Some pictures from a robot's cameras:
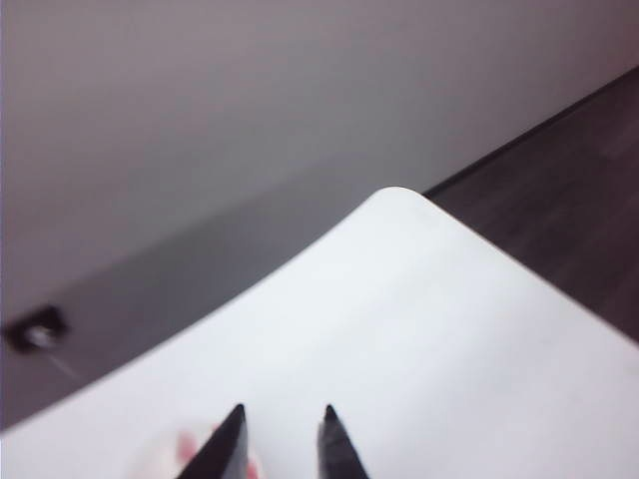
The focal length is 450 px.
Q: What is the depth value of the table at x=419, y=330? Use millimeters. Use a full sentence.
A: From the lens, the table at x=419, y=330 is about 528 millimetres away.
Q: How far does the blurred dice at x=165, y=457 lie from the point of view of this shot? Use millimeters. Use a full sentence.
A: Judging by eye, the blurred dice at x=165, y=457 is 402 millimetres from the camera.
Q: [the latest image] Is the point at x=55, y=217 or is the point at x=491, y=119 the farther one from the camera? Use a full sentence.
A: Between the point at x=55, y=217 and the point at x=491, y=119, the more distant from the lens is the point at x=491, y=119.
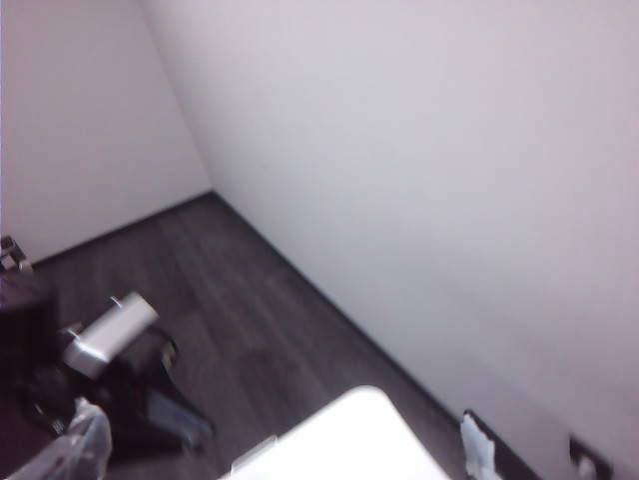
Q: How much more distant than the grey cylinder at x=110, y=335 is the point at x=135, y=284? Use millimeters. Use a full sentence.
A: The point at x=135, y=284 is more remote from the camera than the grey cylinder at x=110, y=335 by 2540 millimetres.
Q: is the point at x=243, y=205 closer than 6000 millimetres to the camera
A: yes
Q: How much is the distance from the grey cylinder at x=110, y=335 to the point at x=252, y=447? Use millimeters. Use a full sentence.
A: The distance of the grey cylinder at x=110, y=335 from the point at x=252, y=447 is about 1494 millimetres.
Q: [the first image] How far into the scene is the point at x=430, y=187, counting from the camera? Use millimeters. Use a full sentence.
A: The camera is separated from the point at x=430, y=187 by 1587 millimetres.
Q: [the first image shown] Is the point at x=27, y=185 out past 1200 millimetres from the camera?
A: no
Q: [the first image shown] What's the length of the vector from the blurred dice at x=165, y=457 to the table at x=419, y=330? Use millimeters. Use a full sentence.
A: Taking depth into account, the blurred dice at x=165, y=457 and the table at x=419, y=330 are 293 millimetres apart.
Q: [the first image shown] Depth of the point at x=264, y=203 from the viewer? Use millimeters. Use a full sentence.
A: The estimated depth of the point at x=264, y=203 from the camera is 1026 millimetres.
